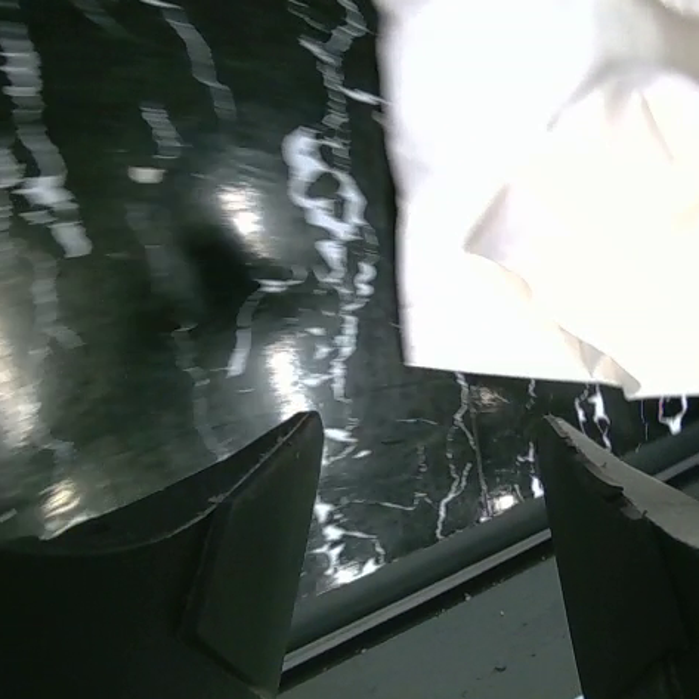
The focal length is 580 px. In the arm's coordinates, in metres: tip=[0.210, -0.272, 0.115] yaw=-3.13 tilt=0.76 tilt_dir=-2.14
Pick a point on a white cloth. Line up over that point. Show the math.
White cloth: at (584, 147)
Spot straight below the gripper: (314, 348)
Offset right in the image: about 0.127 m
Offset up in the image: about 0.086 m
Image right, in the arm's axes = (cos(yaw), sin(yaw)) = (cos(-3.13), sin(-3.13)) = (-1.000, -0.012)
Image up, in the arm's axes = (-sin(yaw), cos(yaw)) = (0.012, -1.000)
Move = offset right * image right + offset up * image up = 0.127 * (-1.000, -0.012) + 0.086 * (0.012, -1.000) = (-0.126, -0.088) m
Target = tip + move = (0.210, -0.272) + (-0.126, -0.088) = (0.084, -0.360) m
Length of the move = sqrt((-0.126)^2 + (-0.088)^2) = 0.154 m
Lined up before the move (within 0.02 m)? 0.154 >= 0.02, so no
